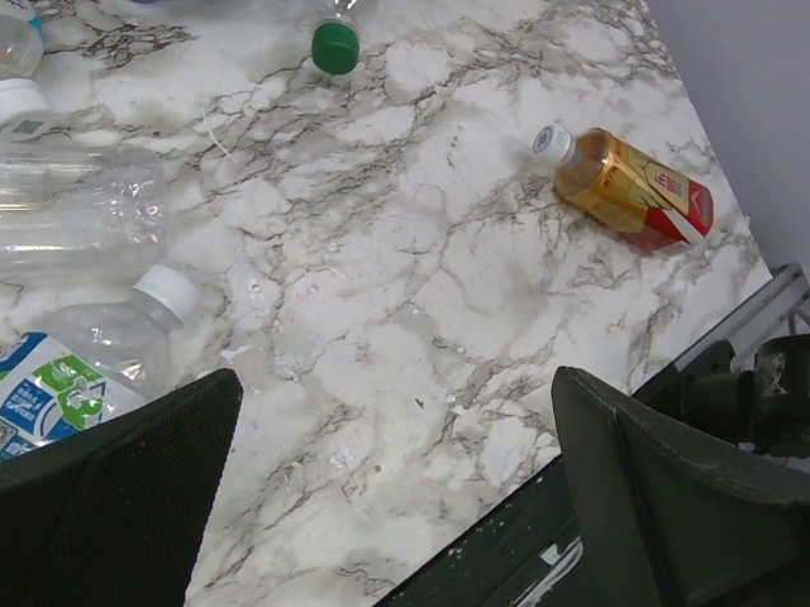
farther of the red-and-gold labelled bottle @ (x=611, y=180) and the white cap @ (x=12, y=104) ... the red-and-gold labelled bottle
